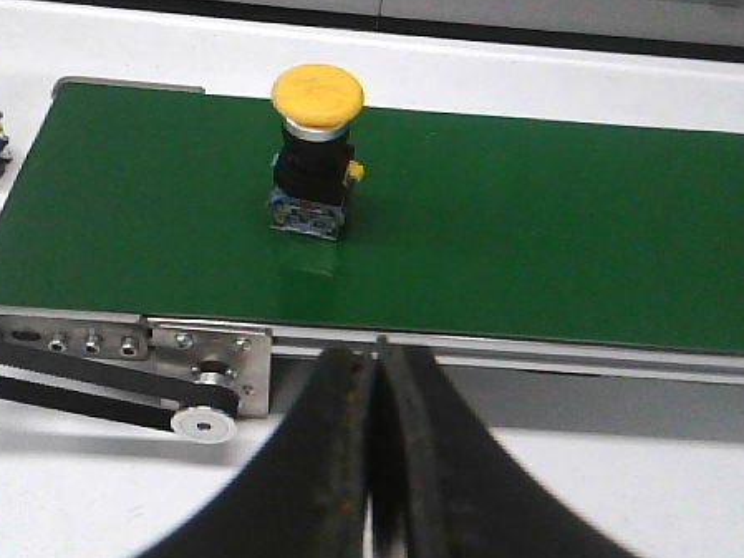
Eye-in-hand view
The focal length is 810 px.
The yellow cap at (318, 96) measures 3.7 centimeters across.
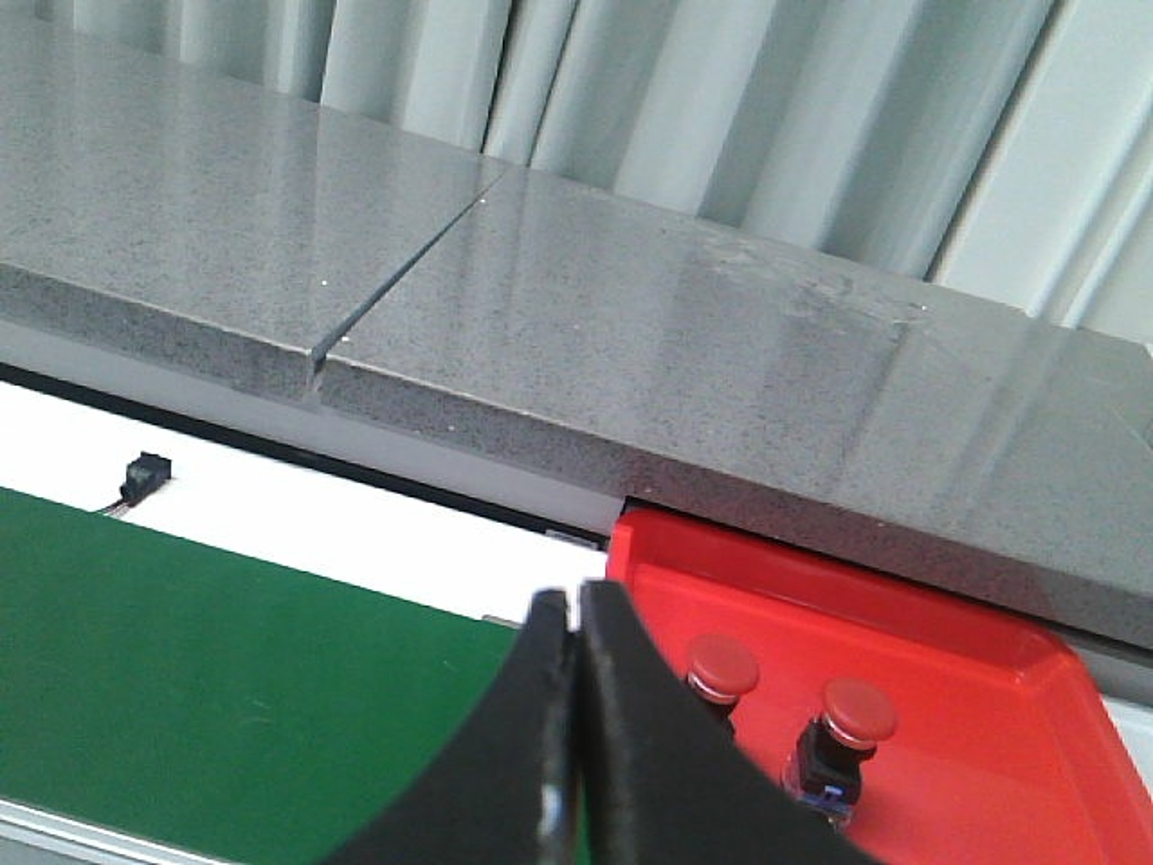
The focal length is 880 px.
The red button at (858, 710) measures 3.5 centimeters across.
